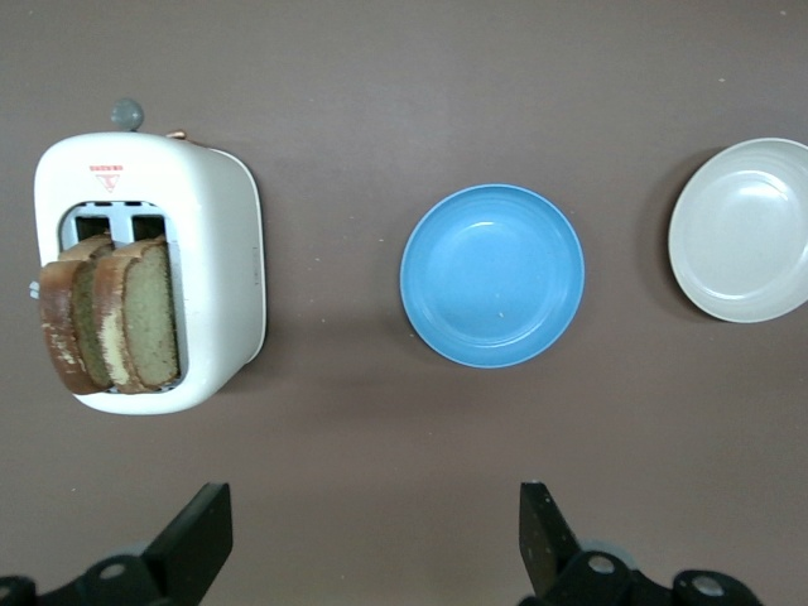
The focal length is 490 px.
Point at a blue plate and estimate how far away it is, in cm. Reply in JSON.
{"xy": [491, 275], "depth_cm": 54.1}
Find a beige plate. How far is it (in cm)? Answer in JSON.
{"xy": [745, 230], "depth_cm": 53.6}
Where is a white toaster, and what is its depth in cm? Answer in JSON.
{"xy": [221, 291], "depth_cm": 39.8}
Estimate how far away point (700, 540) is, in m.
0.625
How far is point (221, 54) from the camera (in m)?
0.493
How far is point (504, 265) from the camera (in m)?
0.540
